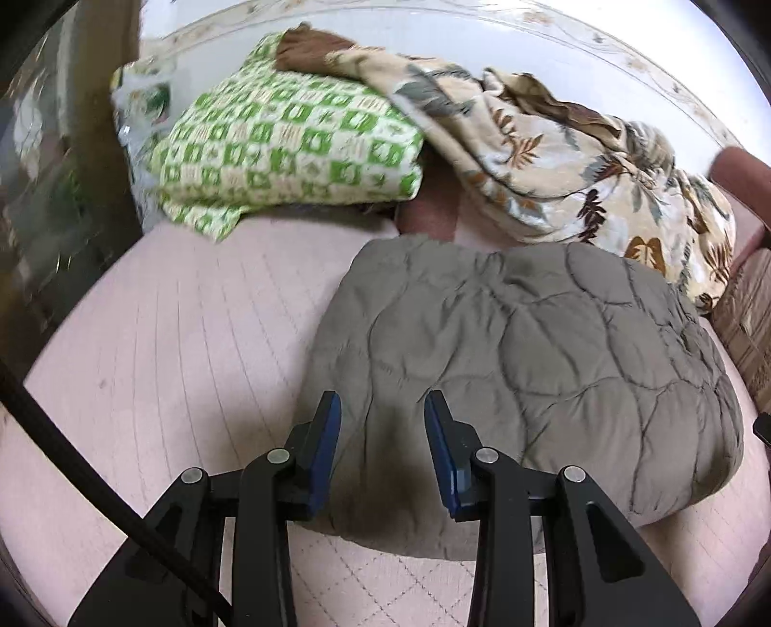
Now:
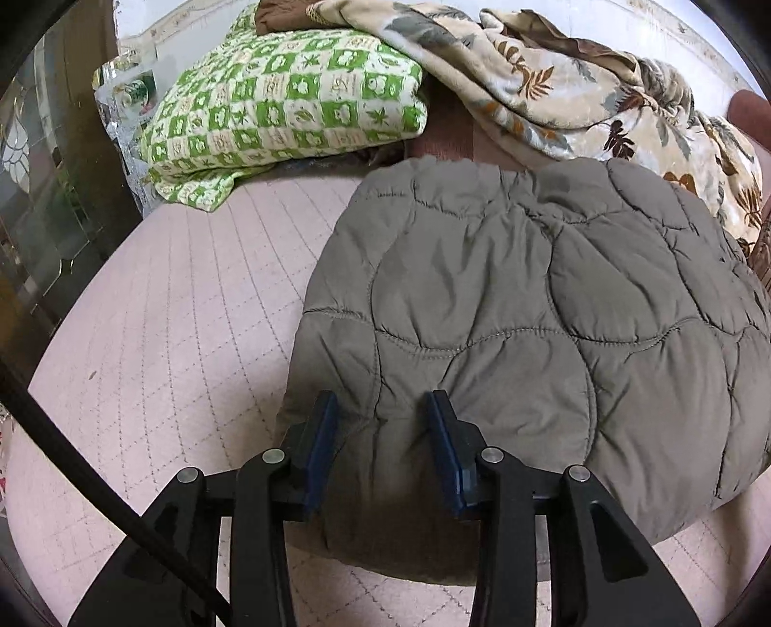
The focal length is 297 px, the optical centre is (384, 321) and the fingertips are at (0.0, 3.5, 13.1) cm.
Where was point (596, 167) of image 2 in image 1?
[556, 252]
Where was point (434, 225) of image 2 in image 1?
[421, 295]
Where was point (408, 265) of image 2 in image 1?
[399, 321]
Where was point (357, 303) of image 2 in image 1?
[358, 344]
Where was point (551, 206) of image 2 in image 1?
[512, 288]
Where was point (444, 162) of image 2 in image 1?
[432, 241]
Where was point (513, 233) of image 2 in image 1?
[479, 309]
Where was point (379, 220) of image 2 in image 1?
[378, 285]
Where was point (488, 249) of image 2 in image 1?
[460, 319]
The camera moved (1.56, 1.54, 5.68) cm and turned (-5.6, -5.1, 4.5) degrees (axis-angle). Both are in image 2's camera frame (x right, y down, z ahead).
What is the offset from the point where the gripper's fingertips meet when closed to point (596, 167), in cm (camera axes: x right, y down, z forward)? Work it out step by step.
Match in image 1: (556, 252)
Lens distortion: too large to triangulate
Depth by eye ≈ 17.2 cm
Right of the camera ≈ 17.4 cm
Down from the camera ≈ -12.6 cm
From the fingertips = (right, down, depth) − fingertips = (17.4, -12.6, 17.2) − (0.0, 3.5, 13.1) = (17.4, -16.1, 4.1) cm
Would the fingertips close on that exact spot? no
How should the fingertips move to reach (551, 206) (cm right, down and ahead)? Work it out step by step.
Match in image 1: (512, 288)
Lens distortion: too large to triangulate
Depth by eye ≈ 16.6 cm
Right of the camera ≈ 11.3 cm
Down from the camera ≈ -7.7 cm
From the fingertips = (right, down, depth) − fingertips = (11.3, -7.7, 16.6) − (0.0, 3.5, 13.1) = (11.3, -11.2, 3.5) cm
Would the fingertips close on that exact spot? no
